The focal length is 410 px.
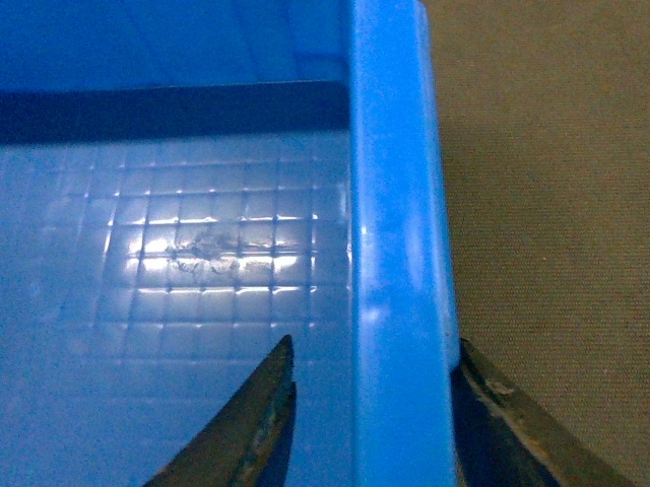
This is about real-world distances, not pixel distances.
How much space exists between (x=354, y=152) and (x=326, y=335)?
5.99 inches

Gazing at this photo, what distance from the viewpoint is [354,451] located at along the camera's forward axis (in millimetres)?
68

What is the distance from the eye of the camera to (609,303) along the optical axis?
222mm

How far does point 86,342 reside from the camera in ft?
0.746

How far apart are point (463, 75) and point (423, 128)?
0.813ft

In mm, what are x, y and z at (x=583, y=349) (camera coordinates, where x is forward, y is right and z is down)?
(214, 132, 52)

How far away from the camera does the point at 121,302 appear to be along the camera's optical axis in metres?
0.233

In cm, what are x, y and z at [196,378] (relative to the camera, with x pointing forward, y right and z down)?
(21.5, -7.3, 6.8)

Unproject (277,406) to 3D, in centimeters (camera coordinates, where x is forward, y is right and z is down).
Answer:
(8.0, -1.1, 3.1)

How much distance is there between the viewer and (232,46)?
0.229 m

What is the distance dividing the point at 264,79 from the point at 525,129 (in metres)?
0.171

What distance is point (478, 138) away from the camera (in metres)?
0.265

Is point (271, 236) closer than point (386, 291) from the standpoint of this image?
No

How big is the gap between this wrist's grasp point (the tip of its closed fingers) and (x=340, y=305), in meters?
0.119

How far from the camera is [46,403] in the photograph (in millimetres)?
219

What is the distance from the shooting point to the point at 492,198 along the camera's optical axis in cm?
24.7

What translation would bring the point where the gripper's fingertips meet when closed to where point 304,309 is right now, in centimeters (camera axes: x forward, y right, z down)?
(12.0, -2.5, 0.9)

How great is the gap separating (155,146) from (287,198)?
0.097 meters

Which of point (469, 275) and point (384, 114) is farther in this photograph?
point (469, 275)

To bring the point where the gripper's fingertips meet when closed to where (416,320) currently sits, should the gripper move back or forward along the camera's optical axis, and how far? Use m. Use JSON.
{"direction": "back", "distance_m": 0.030}

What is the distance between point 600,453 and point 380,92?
22.4 cm

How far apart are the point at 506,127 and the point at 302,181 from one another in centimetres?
13.9

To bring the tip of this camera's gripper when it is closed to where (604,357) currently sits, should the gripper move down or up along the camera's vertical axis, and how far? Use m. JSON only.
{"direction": "down", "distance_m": 0.033}

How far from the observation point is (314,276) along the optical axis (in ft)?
0.743

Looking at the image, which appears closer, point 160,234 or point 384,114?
point 384,114
